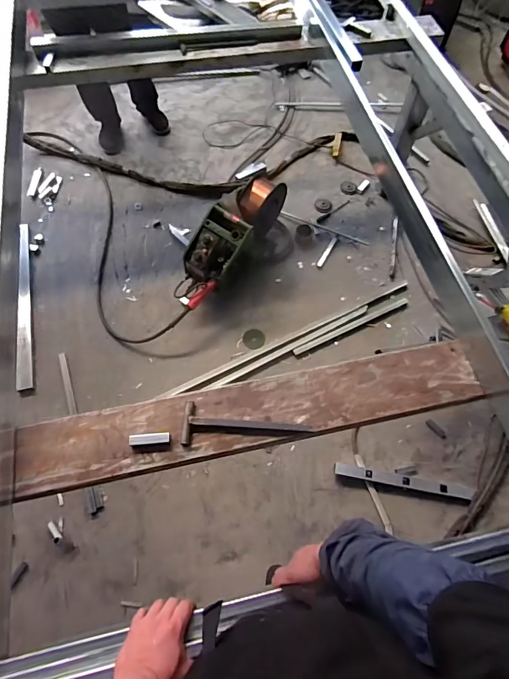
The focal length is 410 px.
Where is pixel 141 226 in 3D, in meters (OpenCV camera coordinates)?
(-0.534, -0.534, 1.940)

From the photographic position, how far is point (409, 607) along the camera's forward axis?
424 millimetres

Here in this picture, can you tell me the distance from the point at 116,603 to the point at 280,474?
0.656 meters

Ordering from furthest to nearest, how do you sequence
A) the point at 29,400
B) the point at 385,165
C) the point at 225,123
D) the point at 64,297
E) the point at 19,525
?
the point at 225,123 → the point at 64,297 → the point at 29,400 → the point at 19,525 → the point at 385,165

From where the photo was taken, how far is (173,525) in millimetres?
1392

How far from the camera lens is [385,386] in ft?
3.067

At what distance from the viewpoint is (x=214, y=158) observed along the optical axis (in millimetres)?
2105

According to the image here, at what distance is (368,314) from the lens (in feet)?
5.792

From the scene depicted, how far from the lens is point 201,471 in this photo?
1465mm

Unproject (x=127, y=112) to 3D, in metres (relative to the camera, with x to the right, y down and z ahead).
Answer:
(-0.678, -1.211, 2.184)

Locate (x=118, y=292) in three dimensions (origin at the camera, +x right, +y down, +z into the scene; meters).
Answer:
(-0.585, -0.204, 1.767)

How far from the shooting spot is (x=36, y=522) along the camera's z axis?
53.08 inches

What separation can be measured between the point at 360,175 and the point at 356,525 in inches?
75.93

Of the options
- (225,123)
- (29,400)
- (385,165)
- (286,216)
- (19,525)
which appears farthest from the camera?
(225,123)

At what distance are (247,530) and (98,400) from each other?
723 mm

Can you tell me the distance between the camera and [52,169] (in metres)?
2.012

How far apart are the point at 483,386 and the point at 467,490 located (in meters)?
0.694

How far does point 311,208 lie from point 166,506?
58.07 inches

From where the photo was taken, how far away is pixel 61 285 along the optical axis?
1.759m

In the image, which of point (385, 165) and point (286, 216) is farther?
point (286, 216)

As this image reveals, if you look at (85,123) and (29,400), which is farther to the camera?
(85,123)

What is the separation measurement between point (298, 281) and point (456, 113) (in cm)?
84.2

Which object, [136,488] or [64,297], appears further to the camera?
[64,297]
